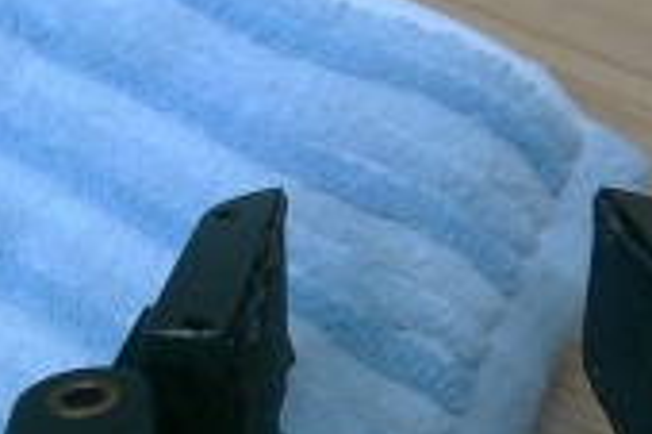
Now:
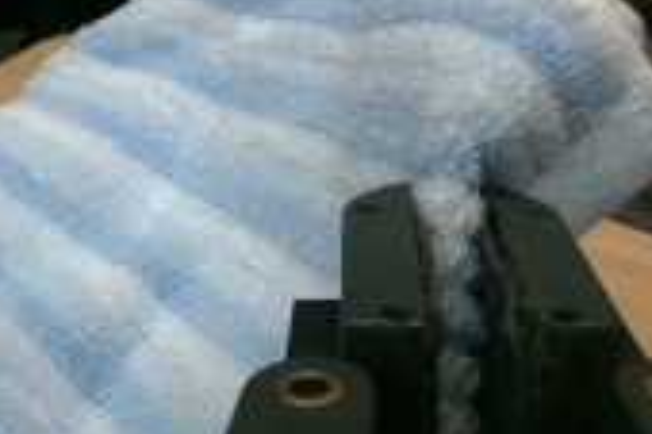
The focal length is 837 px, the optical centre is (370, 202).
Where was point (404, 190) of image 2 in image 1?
moved
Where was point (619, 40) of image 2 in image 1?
moved
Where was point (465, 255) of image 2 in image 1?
moved
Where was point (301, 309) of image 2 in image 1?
on the gripper
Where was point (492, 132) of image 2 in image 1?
moved
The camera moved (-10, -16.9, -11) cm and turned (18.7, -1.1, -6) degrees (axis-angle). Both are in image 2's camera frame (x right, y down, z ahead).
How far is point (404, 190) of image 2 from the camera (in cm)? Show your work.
In image 1: it moved, so can't triangulate
Depth by eye ≈ 11.4 cm
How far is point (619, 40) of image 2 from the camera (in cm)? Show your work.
In image 1: it moved, so can't triangulate
Depth by eye ≈ 12.9 cm
